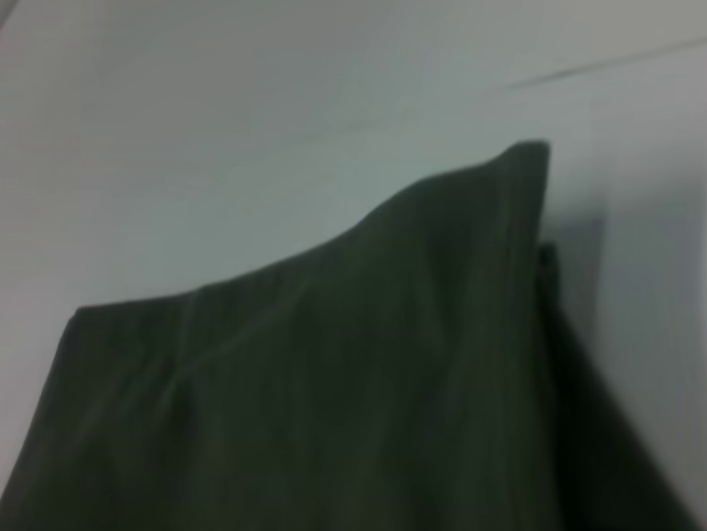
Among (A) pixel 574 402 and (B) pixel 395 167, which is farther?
(B) pixel 395 167

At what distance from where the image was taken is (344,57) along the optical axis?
0.47 meters

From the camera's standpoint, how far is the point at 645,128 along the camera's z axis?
1.049 feet

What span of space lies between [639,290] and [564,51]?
0.14 meters

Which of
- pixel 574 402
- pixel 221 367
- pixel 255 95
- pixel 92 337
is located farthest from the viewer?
pixel 255 95

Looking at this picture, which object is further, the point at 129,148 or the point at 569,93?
the point at 129,148

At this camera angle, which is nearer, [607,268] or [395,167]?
[607,268]

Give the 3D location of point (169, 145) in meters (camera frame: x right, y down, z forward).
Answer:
(-0.123, -0.080, 0.539)

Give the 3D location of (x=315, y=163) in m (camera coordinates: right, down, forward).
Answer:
(-0.020, -0.055, 0.433)

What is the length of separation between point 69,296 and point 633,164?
0.35 metres

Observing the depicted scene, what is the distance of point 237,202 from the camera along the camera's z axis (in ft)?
1.49

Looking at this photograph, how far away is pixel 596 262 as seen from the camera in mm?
297

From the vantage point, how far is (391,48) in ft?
1.49

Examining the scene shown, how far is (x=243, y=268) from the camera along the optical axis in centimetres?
41.7

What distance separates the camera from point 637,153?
12.38 inches

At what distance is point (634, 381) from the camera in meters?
0.26

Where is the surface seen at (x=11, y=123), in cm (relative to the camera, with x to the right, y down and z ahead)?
(-31.0, -12.9, 73.6)

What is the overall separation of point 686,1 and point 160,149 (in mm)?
335

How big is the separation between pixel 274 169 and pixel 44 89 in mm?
379

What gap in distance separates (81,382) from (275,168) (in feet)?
0.53

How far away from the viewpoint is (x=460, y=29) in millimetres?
426

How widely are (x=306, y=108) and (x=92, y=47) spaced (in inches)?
13.49

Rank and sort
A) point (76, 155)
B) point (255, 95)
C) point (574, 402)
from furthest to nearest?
point (76, 155) > point (255, 95) > point (574, 402)
